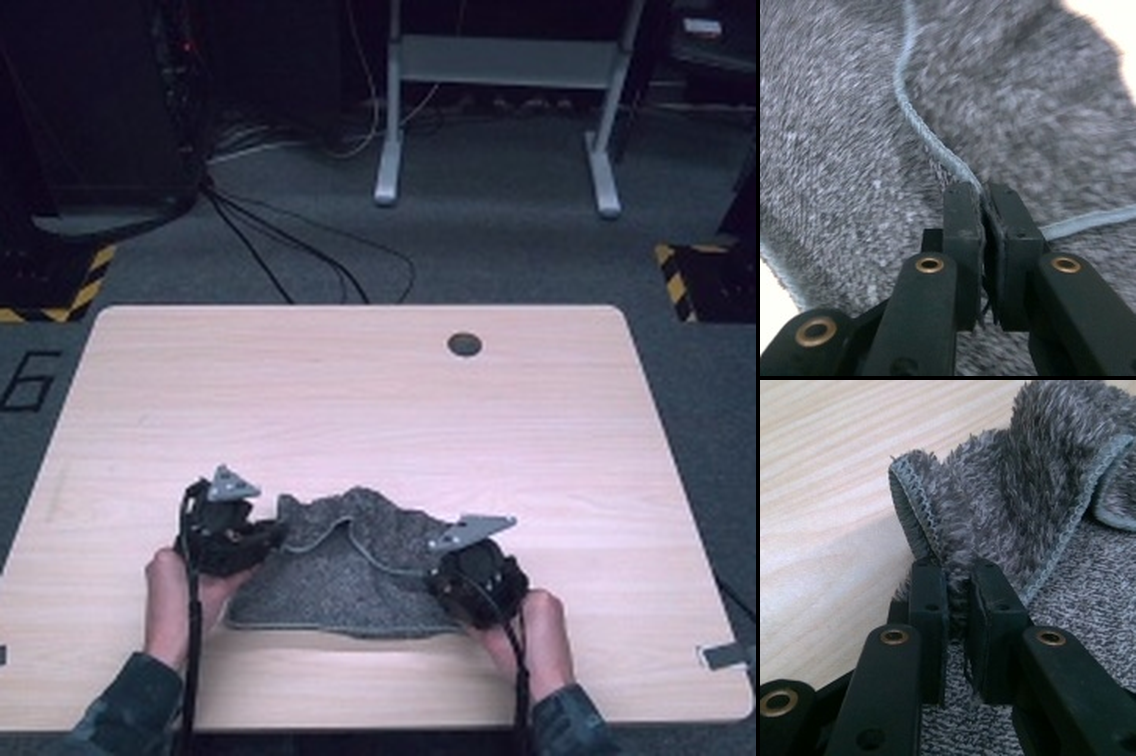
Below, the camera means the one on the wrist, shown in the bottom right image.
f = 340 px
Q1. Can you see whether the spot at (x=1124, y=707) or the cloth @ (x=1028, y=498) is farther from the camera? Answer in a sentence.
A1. Between the spot at (x=1124, y=707) and the cloth @ (x=1028, y=498), the greater distance from the camera belongs to the cloth @ (x=1028, y=498).

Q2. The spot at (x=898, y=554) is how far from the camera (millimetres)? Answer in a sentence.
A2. From where the picture was taken, the spot at (x=898, y=554) is about 146 millimetres away.

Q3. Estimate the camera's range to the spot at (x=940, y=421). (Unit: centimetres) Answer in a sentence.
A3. The camera sees the spot at (x=940, y=421) at a depth of 18.5 centimetres.

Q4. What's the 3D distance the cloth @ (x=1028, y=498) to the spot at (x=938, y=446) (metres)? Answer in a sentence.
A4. The spot at (x=938, y=446) lies at a distance from the cloth @ (x=1028, y=498) of about 0.064 metres.

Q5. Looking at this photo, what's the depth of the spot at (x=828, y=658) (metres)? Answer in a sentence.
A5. From the lens, the spot at (x=828, y=658) is about 0.123 metres away.

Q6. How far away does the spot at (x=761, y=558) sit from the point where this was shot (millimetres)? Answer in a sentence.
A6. From the viewpoint of this photo, the spot at (x=761, y=558) is 133 millimetres away.

